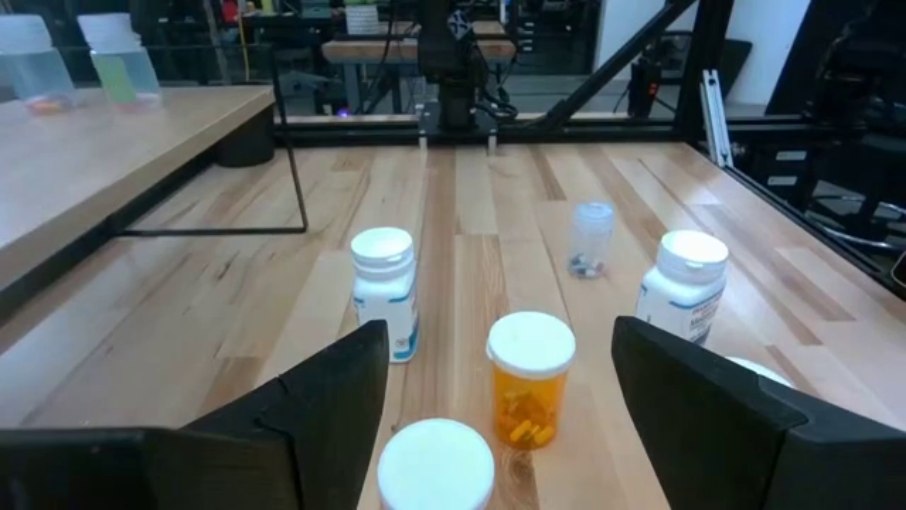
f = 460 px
Q1. closest to fingertips? the white cap @ (435, 466) / the white bottle @ (684, 282)
A1. The white cap.

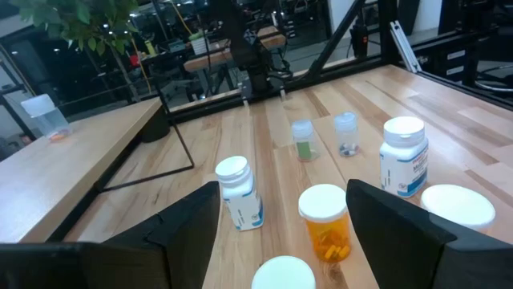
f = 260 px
Q2. closest to fingertips? the orange bottle @ (323, 205) / the white bottle @ (243, 200)
A2. The orange bottle.

